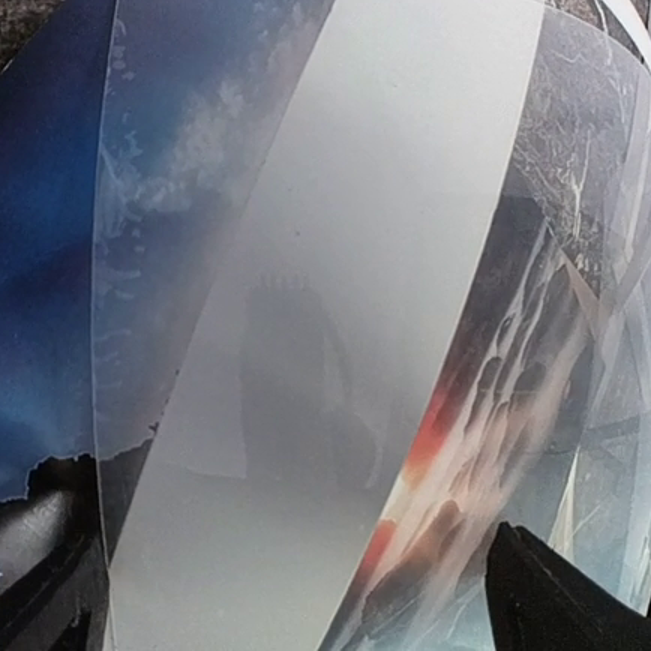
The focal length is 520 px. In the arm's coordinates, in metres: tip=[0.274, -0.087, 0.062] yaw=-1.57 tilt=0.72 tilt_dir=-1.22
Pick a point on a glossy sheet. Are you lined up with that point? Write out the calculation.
Glossy sheet: at (387, 254)
Where the gripper would land, going straight down: (193, 481)
Error right in the image: about 0.067 m
Error up in the image: about 0.052 m
Image right, in the arm's axes = (cos(yaw), sin(yaw)) = (cos(-1.57), sin(-1.57)) = (0.001, -1.000)
Image up, in the arm's axes = (-sin(yaw), cos(yaw)) = (1.000, 0.001)
Move = error right * image right + error up * image up = 0.067 * (0.001, -1.000) + 0.052 * (1.000, 0.001) = (0.052, -0.067) m
Target = tip + move = (0.274, -0.087) + (0.052, -0.067) = (0.326, -0.154) m
Distance to move = sqrt(0.052^2 + (-0.067)^2) = 0.085 m
Lined up (within 0.02 m)? 0.085 >= 0.02, so no
